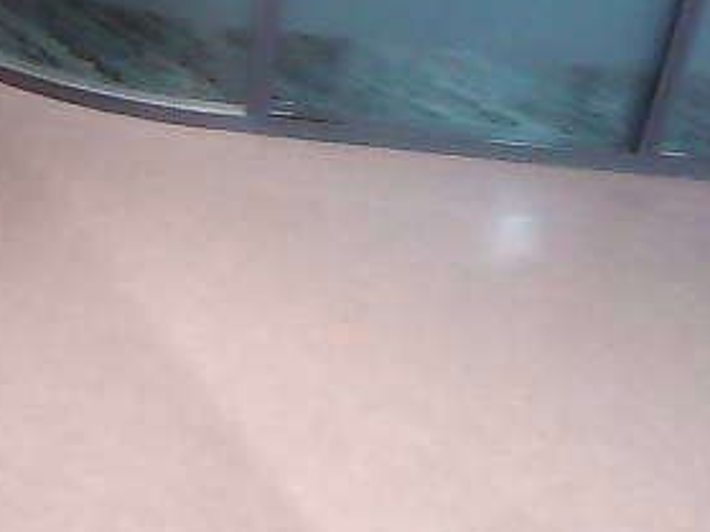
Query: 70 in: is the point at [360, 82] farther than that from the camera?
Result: yes
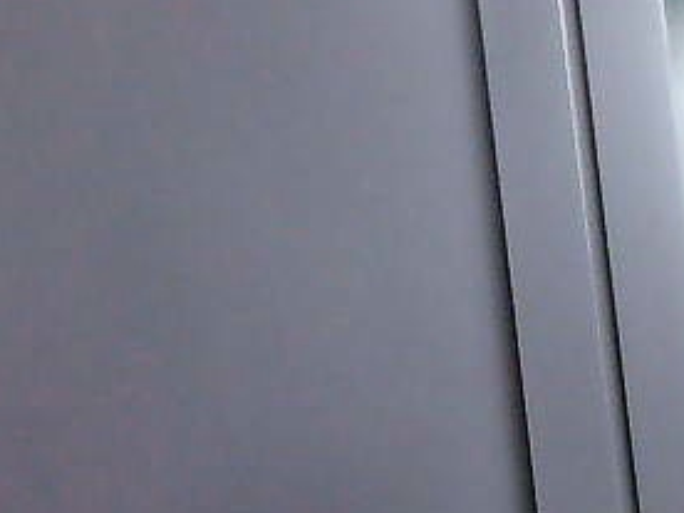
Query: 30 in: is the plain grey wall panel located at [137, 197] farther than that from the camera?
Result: no
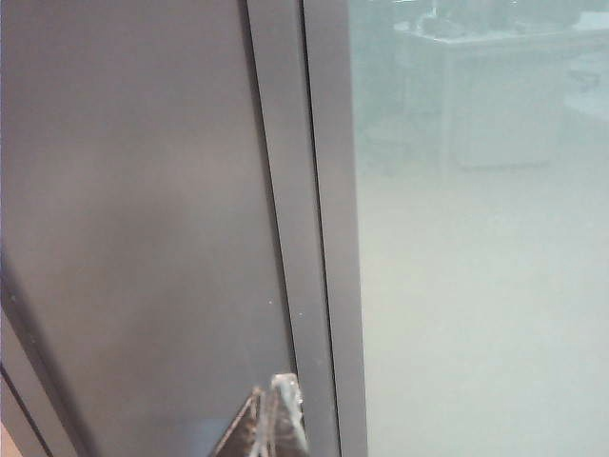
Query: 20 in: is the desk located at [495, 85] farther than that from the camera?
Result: no
